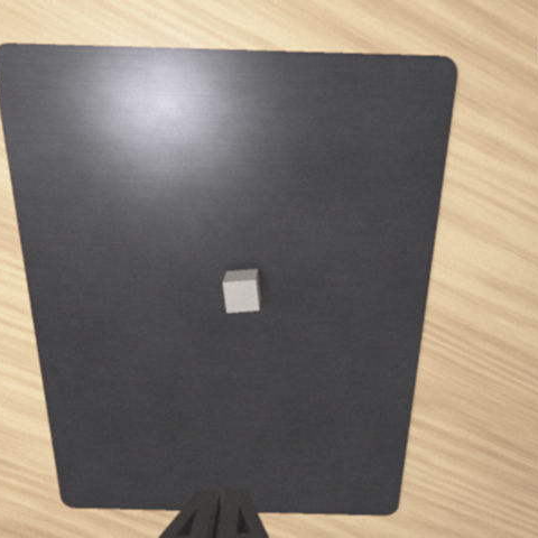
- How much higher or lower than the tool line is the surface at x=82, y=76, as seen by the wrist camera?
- 15 cm up in the wrist view.
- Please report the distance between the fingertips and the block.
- Around 30 cm to the block.
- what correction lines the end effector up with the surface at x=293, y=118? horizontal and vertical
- You'd go 3 cm to the right and 12 cm up.
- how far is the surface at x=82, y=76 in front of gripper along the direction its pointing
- 30 cm in the pointing direction.
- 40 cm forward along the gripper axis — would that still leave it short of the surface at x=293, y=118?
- nope
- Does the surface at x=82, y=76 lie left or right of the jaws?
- Left, judging by the image.
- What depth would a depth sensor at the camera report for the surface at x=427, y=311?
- It's about 42 cm away.
